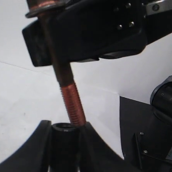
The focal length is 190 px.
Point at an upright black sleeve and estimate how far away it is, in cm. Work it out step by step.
Location: (64, 154)
Endpoints: (50, 153), (78, 155)
Size in pixels = sqrt((78 - 50)^2 + (155 - 153)^2) = 28 px
Physical size ≈ 1.6 cm
Depth = focal length * physical size / size in pixels = 190 * 1.6 / 28 = 10.9 cm
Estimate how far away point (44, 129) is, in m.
0.102
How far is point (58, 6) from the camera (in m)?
0.095
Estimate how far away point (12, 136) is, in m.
0.412
